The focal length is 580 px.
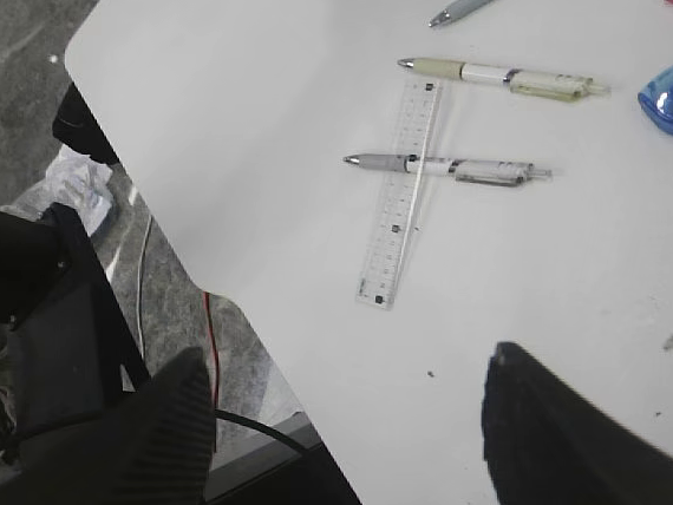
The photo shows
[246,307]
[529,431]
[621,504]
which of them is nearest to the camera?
[621,504]

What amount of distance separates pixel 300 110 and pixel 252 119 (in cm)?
5.2

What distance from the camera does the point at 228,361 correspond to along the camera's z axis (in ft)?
4.640

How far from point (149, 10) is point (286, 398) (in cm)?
89.2

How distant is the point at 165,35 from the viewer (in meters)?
0.602

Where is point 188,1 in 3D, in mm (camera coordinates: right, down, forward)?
(-151, -257, 594)

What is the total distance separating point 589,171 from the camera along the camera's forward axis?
1.114ft

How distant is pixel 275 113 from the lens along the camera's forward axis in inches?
19.22

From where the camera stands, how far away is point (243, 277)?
0.465m

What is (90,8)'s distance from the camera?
2.439 meters

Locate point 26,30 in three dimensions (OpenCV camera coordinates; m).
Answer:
(-1.430, -1.029, 2.705)

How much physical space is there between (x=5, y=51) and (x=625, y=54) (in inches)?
121.48

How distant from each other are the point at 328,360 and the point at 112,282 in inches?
62.41

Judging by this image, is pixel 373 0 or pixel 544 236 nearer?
pixel 544 236

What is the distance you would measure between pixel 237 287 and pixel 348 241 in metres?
0.106

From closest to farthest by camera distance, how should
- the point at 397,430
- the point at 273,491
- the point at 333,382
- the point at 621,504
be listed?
the point at 621,504
the point at 397,430
the point at 333,382
the point at 273,491

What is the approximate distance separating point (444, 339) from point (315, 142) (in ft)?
0.621

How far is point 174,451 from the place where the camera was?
9.7cm

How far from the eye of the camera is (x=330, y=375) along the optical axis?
40.2 cm

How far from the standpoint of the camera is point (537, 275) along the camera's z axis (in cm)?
34.2

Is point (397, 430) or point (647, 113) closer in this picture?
point (647, 113)

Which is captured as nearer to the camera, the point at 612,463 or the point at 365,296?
the point at 612,463

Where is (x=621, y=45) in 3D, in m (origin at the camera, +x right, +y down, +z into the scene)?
(0.172, -0.125, 0.347)
